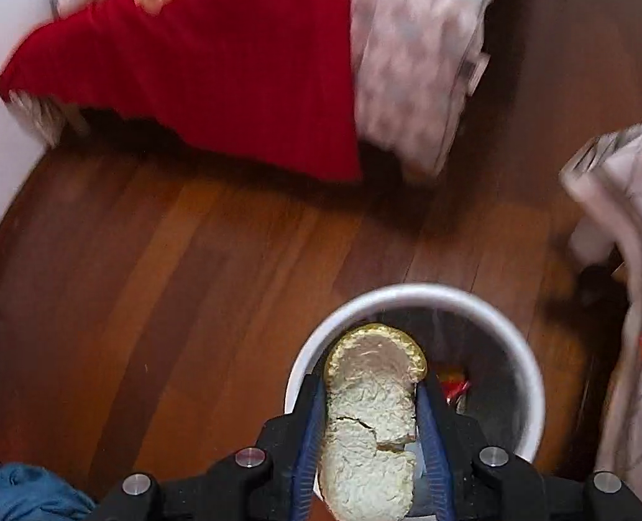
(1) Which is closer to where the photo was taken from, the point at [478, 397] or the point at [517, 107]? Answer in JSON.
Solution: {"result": "point at [478, 397]"}
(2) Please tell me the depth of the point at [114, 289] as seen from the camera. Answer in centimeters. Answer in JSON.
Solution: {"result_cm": 82.3}
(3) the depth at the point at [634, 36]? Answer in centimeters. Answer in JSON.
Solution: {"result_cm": 89.2}
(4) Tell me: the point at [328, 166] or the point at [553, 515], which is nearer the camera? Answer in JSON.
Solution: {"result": "point at [553, 515]"}
